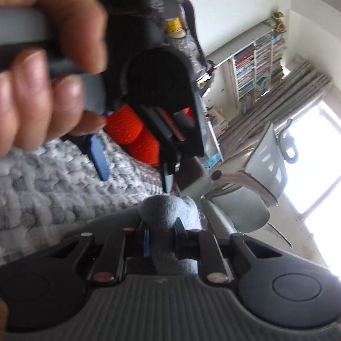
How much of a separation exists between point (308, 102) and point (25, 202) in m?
2.548

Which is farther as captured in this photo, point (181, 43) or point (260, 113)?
point (260, 113)

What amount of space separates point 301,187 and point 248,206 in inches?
54.73

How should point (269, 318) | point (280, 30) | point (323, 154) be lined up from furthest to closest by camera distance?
1. point (323, 154)
2. point (280, 30)
3. point (269, 318)

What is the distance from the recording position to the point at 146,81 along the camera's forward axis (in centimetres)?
13.4

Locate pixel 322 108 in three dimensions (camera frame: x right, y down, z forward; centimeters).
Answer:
(196.5, -79.5, 184.1)

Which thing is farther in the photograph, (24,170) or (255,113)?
(255,113)

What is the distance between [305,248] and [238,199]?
5.045ft

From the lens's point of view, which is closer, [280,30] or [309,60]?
[280,30]

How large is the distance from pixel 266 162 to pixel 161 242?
3.360 feet

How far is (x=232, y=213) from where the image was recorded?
1.026 m

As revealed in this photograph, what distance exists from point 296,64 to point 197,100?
2.791 meters

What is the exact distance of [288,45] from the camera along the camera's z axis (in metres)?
1.661

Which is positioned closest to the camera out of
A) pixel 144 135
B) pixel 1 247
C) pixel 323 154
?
pixel 1 247

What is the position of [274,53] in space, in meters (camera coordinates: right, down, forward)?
(1.063, -1.178, 1.493)

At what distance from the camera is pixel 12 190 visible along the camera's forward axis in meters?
0.113

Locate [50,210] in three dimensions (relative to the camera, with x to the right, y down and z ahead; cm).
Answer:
(-10.2, 3.4, 14.1)

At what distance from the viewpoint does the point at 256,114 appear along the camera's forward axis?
201.2 centimetres

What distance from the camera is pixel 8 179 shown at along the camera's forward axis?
0.114 meters

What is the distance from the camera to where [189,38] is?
1.862 ft

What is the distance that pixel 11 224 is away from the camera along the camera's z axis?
97mm

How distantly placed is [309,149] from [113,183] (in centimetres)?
239.5

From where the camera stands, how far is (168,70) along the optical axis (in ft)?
0.404
